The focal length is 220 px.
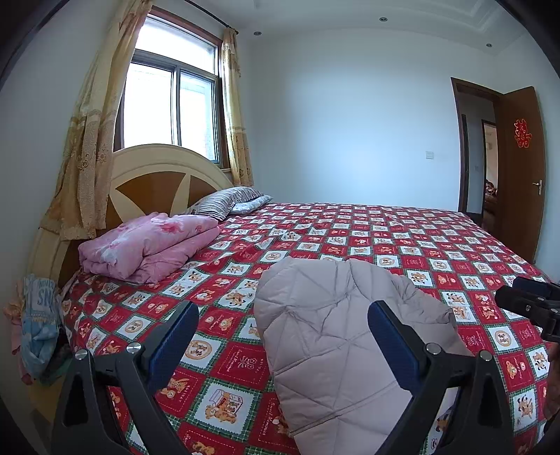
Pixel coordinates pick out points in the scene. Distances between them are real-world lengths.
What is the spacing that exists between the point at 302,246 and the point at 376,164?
1.85 meters

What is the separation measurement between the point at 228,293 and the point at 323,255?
0.35 metres

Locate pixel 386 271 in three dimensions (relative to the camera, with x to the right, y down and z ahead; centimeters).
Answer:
(17.3, 5.1, 32.4)

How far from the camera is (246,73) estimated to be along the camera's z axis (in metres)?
2.01

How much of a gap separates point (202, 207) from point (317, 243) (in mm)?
828

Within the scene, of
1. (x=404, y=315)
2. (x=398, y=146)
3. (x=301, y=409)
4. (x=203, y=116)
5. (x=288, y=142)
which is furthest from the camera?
(x=288, y=142)

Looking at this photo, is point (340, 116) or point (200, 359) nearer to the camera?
point (200, 359)

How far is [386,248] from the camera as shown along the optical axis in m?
0.73

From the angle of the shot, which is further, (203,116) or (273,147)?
(273,147)

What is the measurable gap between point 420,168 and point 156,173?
249.9 cm

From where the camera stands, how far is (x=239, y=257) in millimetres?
747

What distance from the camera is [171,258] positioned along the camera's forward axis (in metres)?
0.66

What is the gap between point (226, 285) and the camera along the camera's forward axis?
1.902 ft

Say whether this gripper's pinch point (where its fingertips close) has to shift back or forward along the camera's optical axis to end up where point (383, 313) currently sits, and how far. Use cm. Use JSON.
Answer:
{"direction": "back", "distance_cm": 3.8}

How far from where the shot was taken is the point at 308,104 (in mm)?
2107

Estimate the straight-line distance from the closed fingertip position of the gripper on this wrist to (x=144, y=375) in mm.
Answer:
92

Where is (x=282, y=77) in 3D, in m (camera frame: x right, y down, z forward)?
(0.007, -1.974, 2.054)

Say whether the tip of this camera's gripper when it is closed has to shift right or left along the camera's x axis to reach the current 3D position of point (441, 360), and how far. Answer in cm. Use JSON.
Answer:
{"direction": "right", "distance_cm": 5.9}

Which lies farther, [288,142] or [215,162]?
[288,142]

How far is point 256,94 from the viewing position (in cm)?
221.8

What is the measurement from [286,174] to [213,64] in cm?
159.3

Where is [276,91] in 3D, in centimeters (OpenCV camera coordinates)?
(-6.8, -179.9, 214.3)

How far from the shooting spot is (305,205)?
1565 mm

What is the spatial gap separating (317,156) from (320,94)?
77.2 cm

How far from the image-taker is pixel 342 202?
2.37 metres

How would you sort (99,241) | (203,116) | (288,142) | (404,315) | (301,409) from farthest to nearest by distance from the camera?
(288,142)
(203,116)
(99,241)
(404,315)
(301,409)

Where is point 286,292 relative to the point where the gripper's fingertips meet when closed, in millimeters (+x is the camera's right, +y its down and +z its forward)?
(6, 40, 180)
